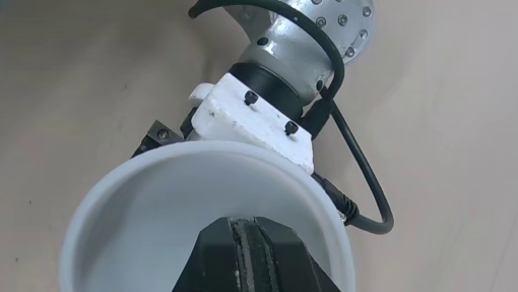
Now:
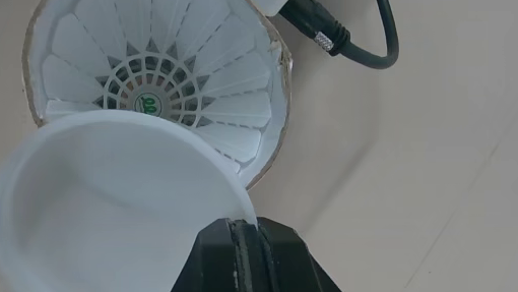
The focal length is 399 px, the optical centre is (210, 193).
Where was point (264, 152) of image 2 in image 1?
out of view
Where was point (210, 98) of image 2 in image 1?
hidden
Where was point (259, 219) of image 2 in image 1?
on the gripper
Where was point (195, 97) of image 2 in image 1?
hidden
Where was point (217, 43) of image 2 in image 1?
hidden
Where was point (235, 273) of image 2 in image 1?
on the gripper
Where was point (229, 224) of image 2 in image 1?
on the gripper
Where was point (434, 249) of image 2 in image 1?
out of view
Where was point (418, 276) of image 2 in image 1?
out of view
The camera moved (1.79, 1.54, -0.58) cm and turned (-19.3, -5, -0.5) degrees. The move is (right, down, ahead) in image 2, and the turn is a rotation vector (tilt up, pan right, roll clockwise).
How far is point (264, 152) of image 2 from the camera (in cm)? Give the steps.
Same point in image 1: out of view, so can't triangulate
Estimated depth: about 13.7 cm
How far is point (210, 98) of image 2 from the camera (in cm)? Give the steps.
Same point in image 1: hidden, so can't triangulate
Estimated depth: about 14.9 cm
